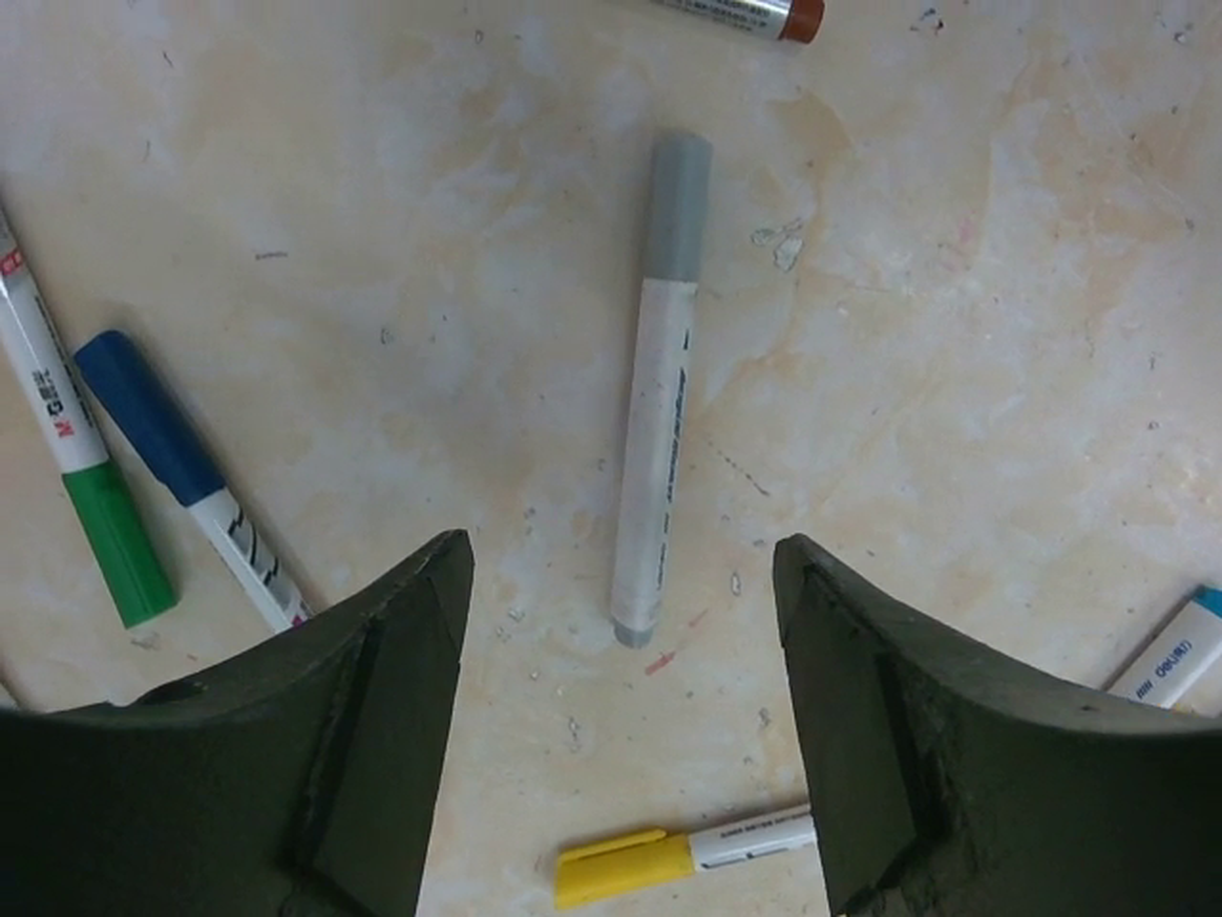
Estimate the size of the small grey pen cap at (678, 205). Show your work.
Physical size ≈ 3.1 cm
Edges: (672, 279), (684, 134)
Apparent size = √((684 − 672)² + (279 − 134)²) = 145 px
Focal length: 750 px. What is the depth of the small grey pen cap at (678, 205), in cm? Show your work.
Distance from the camera = focal length × physical size / apparent size = 750 × 3.1 / 145 = 16.0 cm
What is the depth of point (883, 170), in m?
0.17
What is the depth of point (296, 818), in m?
0.07
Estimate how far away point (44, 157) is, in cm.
16.0
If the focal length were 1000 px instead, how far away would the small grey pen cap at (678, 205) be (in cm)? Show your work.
Distance from the camera = focal length × physical size / apparent size = 1000 × 3.1 / 145 = 21.4 cm
